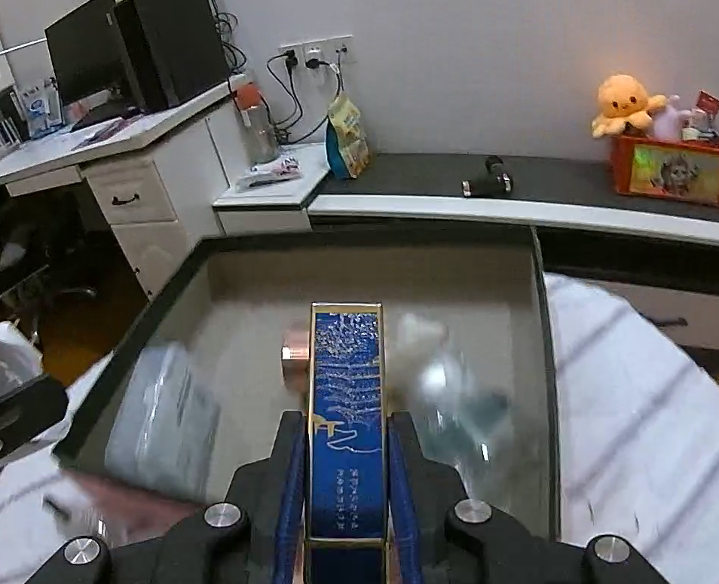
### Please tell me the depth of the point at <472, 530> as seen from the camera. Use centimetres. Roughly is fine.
about 7 cm

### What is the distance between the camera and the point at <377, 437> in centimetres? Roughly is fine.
about 10 cm

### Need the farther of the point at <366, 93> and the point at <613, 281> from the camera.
the point at <366, 93>

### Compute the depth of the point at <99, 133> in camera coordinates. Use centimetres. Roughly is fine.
about 123 cm

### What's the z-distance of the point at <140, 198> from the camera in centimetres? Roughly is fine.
about 115 cm

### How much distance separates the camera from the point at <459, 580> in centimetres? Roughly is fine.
about 6 cm

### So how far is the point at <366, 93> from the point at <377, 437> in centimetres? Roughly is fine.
about 137 cm

